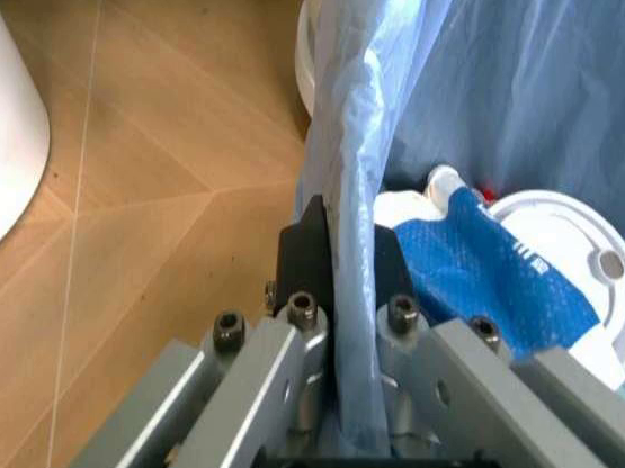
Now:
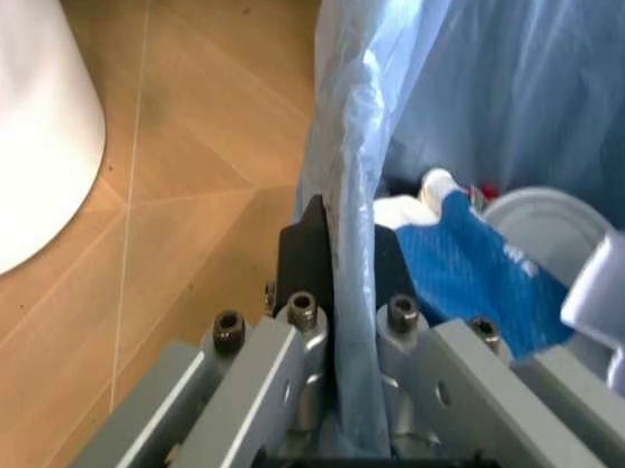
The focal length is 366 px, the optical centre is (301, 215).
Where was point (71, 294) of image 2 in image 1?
[8, 312]
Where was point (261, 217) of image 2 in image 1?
[220, 222]
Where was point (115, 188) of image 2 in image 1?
[60, 196]
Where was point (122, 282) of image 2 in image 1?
[67, 297]
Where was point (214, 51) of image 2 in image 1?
[170, 52]
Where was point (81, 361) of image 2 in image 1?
[19, 386]
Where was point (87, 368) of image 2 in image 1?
[25, 393]
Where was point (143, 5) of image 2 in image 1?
[94, 4]
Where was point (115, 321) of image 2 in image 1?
[59, 339]
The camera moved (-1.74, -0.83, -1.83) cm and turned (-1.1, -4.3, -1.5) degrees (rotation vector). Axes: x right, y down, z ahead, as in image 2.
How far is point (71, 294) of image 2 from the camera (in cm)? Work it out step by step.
Match in image 1: (8, 312)
Lens distortion: small, but non-square pixels can throw off triangulation
Depth by eye: about 50.2 cm
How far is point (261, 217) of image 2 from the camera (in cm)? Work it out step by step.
Match in image 1: (220, 222)
Lens distortion: small
Corrected for the turn = (220, 222) rotated by (1.1, 4.3, 1.5) degrees = (248, 213)
Disparity in x = 248 - 261 = -13 px
Pixels from centre = 248 - 301 = -53 px
Depth = (focal length * move right - pixels from centre * move ahead) / disparity = (366 * (-1.74) - (-53) * (-1.83)) / (-13) = (-636.84 - 96.99) / (-13) = -733.83 / (-13) = 56.4 cm
